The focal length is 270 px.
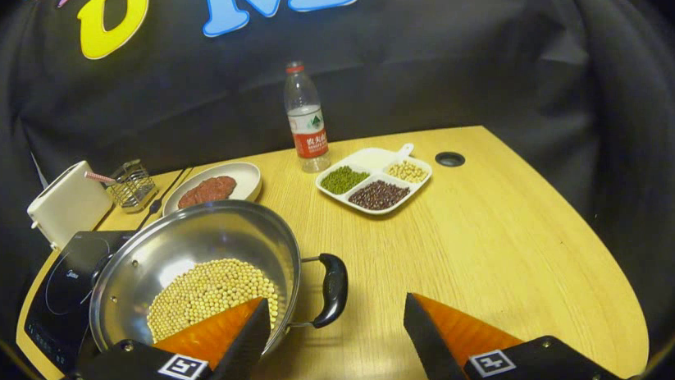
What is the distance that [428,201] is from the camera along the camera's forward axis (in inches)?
14.44

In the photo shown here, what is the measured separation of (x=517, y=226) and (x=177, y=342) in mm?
370

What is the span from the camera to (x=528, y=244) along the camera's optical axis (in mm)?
258

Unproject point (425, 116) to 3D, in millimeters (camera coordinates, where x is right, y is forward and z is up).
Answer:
(202, 558, 192)

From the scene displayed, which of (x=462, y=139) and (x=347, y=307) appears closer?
(x=347, y=307)

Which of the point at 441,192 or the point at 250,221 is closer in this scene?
the point at 250,221

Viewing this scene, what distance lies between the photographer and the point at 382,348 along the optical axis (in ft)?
0.65

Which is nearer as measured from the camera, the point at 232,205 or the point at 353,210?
the point at 232,205

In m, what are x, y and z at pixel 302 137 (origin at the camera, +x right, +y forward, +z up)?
(-0.062, 0.454, 0.105)

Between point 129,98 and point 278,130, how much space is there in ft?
1.49

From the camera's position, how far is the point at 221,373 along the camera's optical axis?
0.07 m

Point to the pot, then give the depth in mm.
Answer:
[200, 278], 285 mm

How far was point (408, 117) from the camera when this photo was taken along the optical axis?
0.56 m

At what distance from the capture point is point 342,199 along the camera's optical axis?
37.9 cm

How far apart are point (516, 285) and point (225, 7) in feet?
2.43

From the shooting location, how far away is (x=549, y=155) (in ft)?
1.76

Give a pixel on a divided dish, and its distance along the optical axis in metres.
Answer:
(374, 179), 0.418 metres

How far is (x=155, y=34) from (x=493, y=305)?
845mm

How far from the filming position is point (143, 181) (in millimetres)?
516
